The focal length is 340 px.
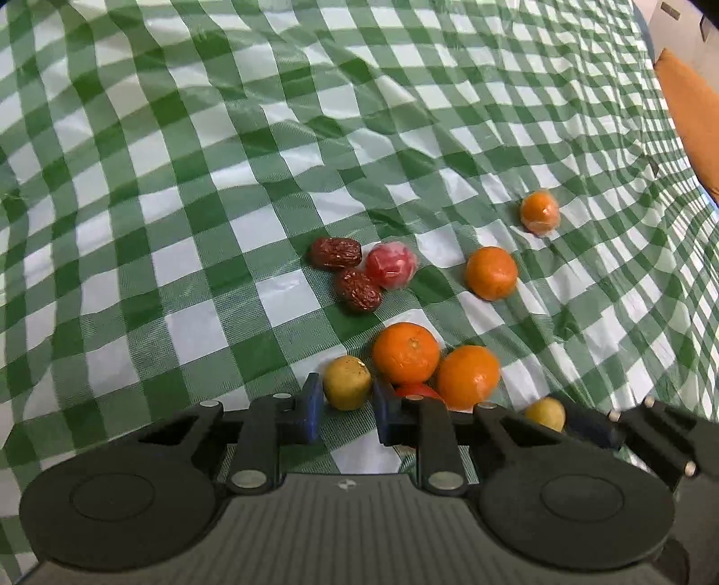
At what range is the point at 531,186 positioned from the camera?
0.30 metres

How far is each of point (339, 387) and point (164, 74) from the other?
269 millimetres

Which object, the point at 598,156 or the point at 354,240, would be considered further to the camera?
the point at 598,156

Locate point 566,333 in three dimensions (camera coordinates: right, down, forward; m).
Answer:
(0.165, 0.025, 0.216)

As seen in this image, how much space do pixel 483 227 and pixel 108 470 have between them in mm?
275

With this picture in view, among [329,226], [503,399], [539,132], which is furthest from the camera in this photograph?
[539,132]

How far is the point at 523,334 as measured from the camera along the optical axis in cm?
20.8

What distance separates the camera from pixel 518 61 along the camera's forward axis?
1.081 ft

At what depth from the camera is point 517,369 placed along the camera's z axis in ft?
0.64

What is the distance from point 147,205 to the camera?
0.711 ft

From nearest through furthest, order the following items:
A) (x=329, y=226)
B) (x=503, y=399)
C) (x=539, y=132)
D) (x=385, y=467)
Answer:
1. (x=385, y=467)
2. (x=503, y=399)
3. (x=329, y=226)
4. (x=539, y=132)

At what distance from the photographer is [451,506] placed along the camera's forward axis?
5.1cm

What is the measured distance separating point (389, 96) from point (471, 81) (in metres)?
0.14

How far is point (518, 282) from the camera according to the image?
0.737 feet

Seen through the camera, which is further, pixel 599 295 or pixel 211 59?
pixel 599 295

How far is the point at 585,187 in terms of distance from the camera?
313mm

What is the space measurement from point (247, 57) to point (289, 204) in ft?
0.45

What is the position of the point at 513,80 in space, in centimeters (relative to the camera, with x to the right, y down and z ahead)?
(21.4, -28.6, 32.8)

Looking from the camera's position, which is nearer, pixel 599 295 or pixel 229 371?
pixel 229 371

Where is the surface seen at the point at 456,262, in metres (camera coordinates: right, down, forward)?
(0.076, -0.027, 0.230)

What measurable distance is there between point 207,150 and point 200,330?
5.95 inches

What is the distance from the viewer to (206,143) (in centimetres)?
23.4

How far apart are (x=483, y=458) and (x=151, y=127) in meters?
0.30
